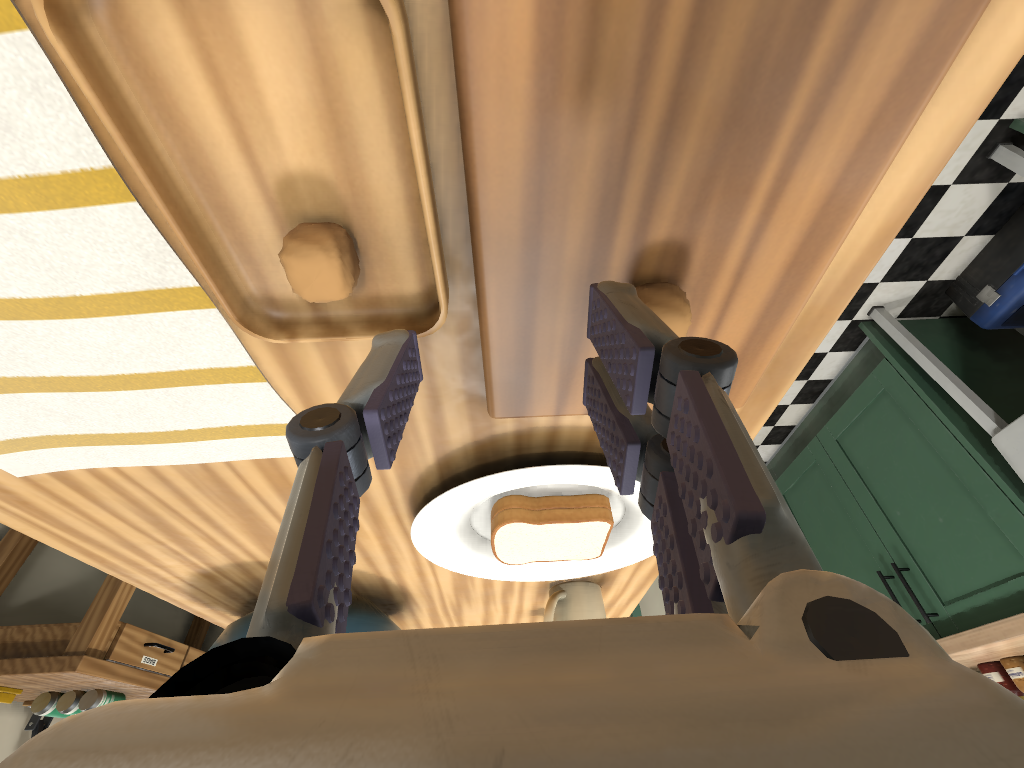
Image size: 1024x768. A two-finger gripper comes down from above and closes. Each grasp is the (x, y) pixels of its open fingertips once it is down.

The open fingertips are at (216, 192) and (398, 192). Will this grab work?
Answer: No

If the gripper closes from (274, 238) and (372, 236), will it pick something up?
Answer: Yes

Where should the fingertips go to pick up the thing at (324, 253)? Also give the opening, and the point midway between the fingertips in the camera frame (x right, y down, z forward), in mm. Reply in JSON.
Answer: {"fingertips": [[272, 249], [382, 252]], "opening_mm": 50, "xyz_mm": [-86, -62, 202]}

